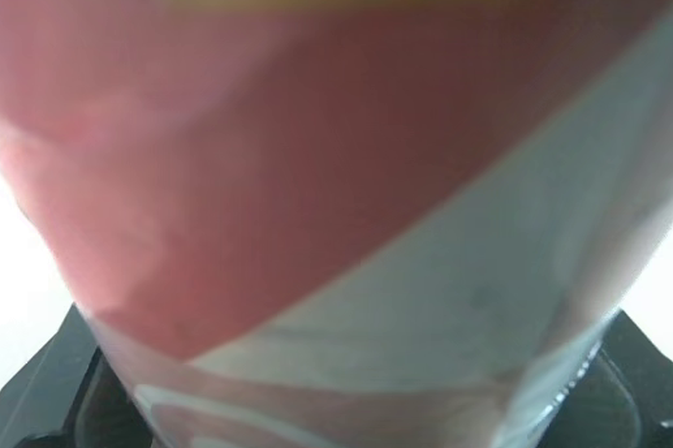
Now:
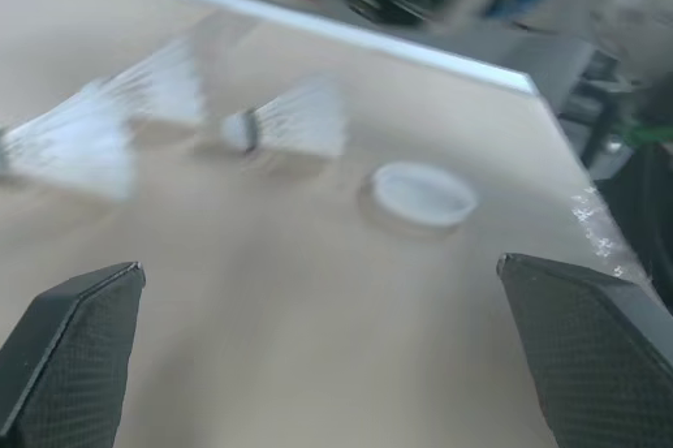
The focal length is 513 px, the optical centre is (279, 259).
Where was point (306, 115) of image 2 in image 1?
out of view
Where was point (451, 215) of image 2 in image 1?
out of view
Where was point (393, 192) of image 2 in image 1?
out of view
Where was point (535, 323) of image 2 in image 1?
on the gripper
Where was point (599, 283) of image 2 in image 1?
on the gripper
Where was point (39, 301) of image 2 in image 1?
on the gripper
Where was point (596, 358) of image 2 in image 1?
on the gripper
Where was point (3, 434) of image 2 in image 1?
on the gripper
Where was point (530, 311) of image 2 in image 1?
on the gripper
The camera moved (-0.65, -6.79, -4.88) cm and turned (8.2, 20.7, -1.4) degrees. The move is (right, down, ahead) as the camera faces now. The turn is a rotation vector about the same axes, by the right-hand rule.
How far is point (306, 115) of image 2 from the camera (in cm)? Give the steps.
In image 1: out of view, so can't triangulate
Depth by eye ≈ 32.9 cm
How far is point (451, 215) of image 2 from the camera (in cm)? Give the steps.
In image 1: out of view, so can't triangulate
Depth by eye ≈ 32.6 cm
